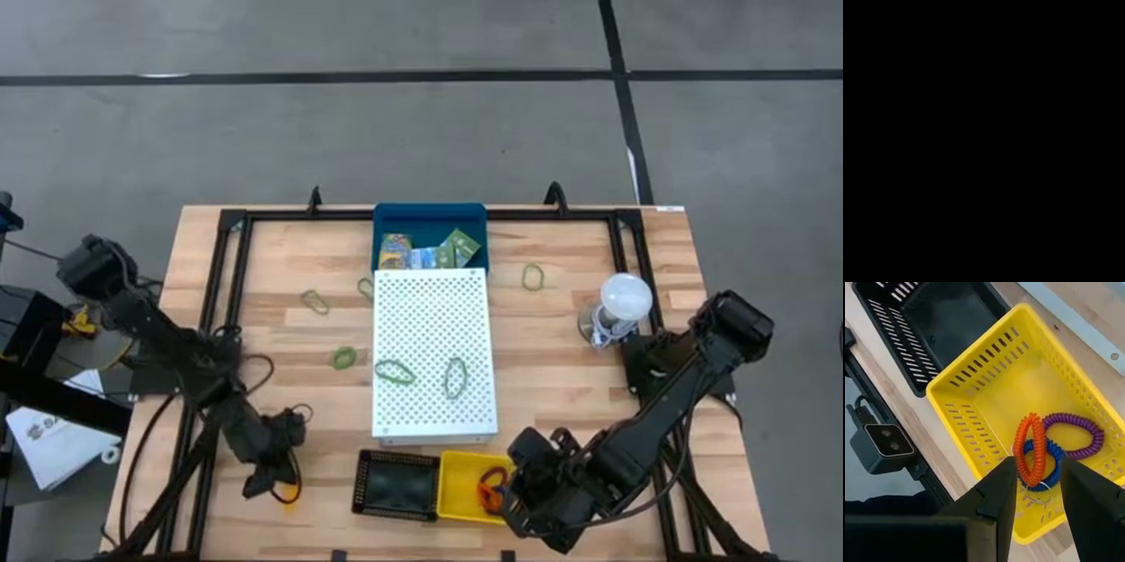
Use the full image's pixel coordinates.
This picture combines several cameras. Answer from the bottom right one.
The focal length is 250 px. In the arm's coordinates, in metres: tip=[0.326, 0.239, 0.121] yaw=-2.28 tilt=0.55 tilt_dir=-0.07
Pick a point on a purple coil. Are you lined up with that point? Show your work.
Purple coil: at (1077, 434)
Spot straight below the gripper: (1075, 453)
Offset right in the picture ~ 0.002 m
Offset up in the picture ~ 0.018 m
Picture right, in the arm's axes = (cos(yaw), sin(yaw)) = (cos(-2.28), sin(-2.28)) = (-0.651, -0.759)
Picture up, in the arm's axes = (-sin(yaw), cos(yaw)) = (0.759, -0.651)
Move = offset right * picture right + offset up * picture up = 0.002 * (-0.651, -0.759) + 0.018 * (0.759, -0.651) = (0.012, -0.013) m
New position = tip + move = (0.326, 0.239) + (0.012, -0.013) = (0.338, 0.226) m
Length of the move = sqrt(0.012**2 + (-0.013)**2) = 0.018 m
Lined up (within 0.02 m)? 0.018 < 0.02, so yes
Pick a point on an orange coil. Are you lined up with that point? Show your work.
Orange coil: at (1030, 448)
Spot straight below the gripper: (1075, 453)
Offset right in the picture ~ -0.039 m
Offset up in the picture ~ 0.004 m
Picture right, in the arm's axes = (cos(yaw), sin(yaw)) = (cos(-2.28), sin(-2.28)) = (-0.651, -0.759)
Picture up, in the arm's axes = (-sin(yaw), cos(yaw)) = (0.759, -0.651)
Move = offset right * picture right + offset up * picture up = -0.039 * (-0.651, -0.759) + 0.004 * (0.759, -0.651) = (0.028, 0.027) m
New position = tip + move = (0.326, 0.239) + (0.028, 0.027) = (0.354, 0.266) m
Length of the move = sqrt(0.028**2 + 0.027**2) = 0.039 m
Lined up (within 0.02 m)? 0.039 >= 0.02, so no
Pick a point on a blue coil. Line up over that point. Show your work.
Blue coil: at (1047, 465)
Spot straight below the gripper: (1075, 453)
Offset right in the picture ~ -0.025 m
Offset up in the picture ~ -0.011 m
Picture right, in the arm's axes = (cos(yaw), sin(yaw)) = (cos(-2.28), sin(-2.28)) = (-0.651, -0.759)
Picture up, in the arm's axes = (-sin(yaw), cos(yaw)) = (0.759, -0.651)
Move = offset right * picture right + offset up * picture up = -0.025 * (-0.651, -0.759) + (-0.011) * (0.759, -0.651) = (0.008, 0.026) m
New position = tip + move = (0.326, 0.239) + (0.008, 0.026) = (0.334, 0.265) m
Length of the move = sqrt(0.008**2 + 0.026**2) = 0.027 m
Already lined up (within 0.02 m)? 0.027 >= 0.02, so no
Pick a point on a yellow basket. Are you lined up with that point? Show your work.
Yellow basket: at (1007, 387)
Spot straight below the gripper: (1075, 453)
Offset right in the picture ~ -0.067 m
Offset up in the picture ~ 0.065 m
Picture right, in the arm's axes = (cos(yaw), sin(yaw)) = (cos(-2.28), sin(-2.28)) = (-0.651, -0.759)
Picture up, in the arm's axes = (-sin(yaw), cos(yaw)) = (0.759, -0.651)
Move = offset right * picture right + offset up * picture up = -0.067 * (-0.651, -0.759) + 0.065 * (0.759, -0.651) = (0.093, 0.009) m
New position = tip + move = (0.326, 0.239) + (0.093, 0.009) = (0.419, 0.248) m
Length of the move = sqrt(0.093**2 + 0.009**2) = 0.093 m
Lined up (within 0.02 m)? 0.093 >= 0.02, so no
